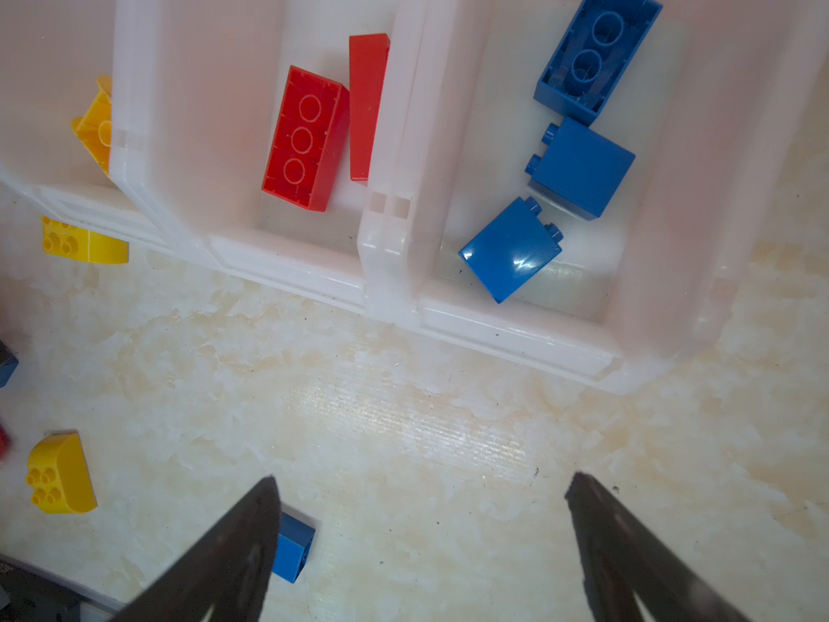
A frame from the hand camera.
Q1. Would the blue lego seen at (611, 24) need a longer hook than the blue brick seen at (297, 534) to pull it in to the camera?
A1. no

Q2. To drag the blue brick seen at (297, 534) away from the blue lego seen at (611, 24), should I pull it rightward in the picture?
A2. no

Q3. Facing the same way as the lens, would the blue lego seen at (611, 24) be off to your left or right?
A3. right

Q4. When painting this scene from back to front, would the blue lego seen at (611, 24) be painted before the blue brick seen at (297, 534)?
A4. no

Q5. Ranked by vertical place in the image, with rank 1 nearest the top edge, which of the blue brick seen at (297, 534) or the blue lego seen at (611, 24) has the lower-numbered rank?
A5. the blue lego

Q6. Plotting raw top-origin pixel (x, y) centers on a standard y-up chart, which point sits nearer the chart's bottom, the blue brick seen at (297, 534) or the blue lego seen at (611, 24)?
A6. the blue lego

